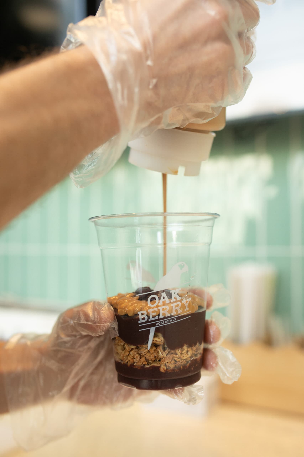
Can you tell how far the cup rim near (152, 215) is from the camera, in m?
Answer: approx. 0.372 m
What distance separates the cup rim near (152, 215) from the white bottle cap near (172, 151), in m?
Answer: approx. 0.061 m
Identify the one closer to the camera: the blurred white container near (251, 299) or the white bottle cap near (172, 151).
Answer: the white bottle cap
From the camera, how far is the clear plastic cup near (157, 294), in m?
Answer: approx. 0.373 m
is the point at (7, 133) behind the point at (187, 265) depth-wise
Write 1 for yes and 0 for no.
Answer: 0
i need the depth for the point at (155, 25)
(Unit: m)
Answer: approx. 0.340 m
